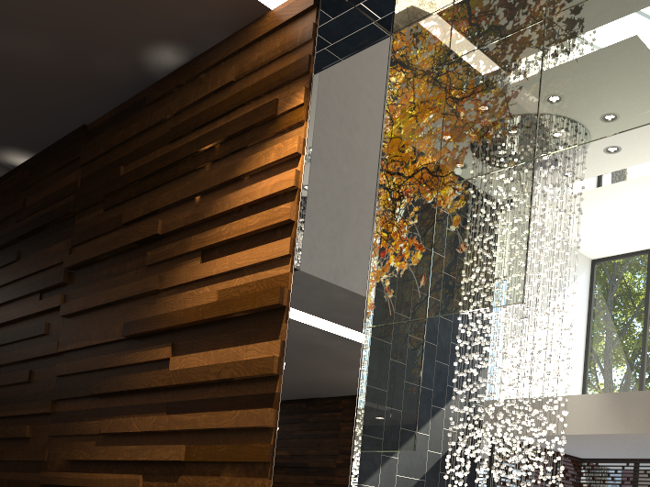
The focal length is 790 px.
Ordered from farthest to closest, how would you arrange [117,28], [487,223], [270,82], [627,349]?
[627,349] > [487,223] > [117,28] > [270,82]

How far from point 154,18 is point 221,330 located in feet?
3.31

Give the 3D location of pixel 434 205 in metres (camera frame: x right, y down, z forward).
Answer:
(0.46, -0.15, 3.60)

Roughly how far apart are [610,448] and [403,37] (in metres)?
8.19

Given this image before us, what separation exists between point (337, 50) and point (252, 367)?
938 mm

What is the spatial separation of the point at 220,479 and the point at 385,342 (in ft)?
5.03

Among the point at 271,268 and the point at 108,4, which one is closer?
the point at 271,268

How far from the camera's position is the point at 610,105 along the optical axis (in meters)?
3.16

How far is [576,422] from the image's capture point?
386 inches

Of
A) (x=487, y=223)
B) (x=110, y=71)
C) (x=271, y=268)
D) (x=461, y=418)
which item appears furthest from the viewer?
(x=461, y=418)

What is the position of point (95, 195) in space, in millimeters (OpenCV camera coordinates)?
(-865, -177, 3096)

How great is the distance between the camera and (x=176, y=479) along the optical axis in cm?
226

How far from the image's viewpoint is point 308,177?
231cm

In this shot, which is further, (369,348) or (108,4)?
(369,348)

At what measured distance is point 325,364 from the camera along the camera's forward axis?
87.5 inches

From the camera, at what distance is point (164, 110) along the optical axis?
9.50ft

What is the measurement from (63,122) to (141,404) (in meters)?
1.35

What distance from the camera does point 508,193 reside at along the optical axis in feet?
11.0

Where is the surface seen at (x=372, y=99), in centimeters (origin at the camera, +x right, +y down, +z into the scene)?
(13, -41, 257)

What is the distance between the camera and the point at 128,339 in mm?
2686

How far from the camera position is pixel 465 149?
3.58m

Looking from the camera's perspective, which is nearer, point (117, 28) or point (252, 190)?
point (252, 190)

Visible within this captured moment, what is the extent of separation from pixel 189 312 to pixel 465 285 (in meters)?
1.34
